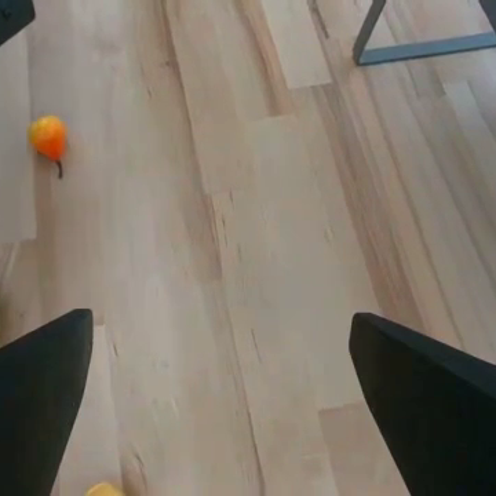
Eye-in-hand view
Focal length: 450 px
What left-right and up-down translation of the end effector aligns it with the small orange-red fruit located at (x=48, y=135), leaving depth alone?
Left by 4.9 inches and up by 0.7 inches.
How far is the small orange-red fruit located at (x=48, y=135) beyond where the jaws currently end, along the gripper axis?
10.8 inches.
